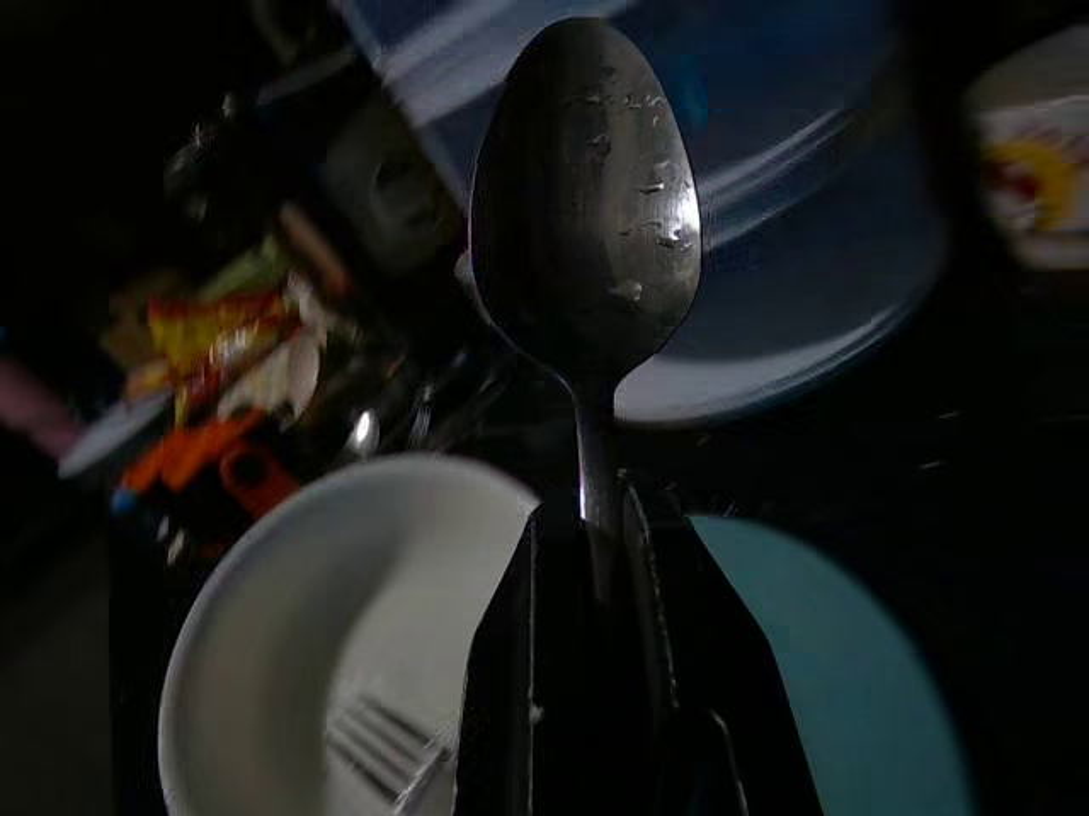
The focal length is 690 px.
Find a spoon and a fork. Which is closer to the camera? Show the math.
Spoon: pixel (584, 213), depth ≈ 12.7 cm
Fork: pixel (368, 735), depth ≈ 24.2 cm
Depths: 12.7 < 24.2
Closer: spoon
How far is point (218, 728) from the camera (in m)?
0.23
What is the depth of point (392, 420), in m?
0.56
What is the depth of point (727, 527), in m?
0.31
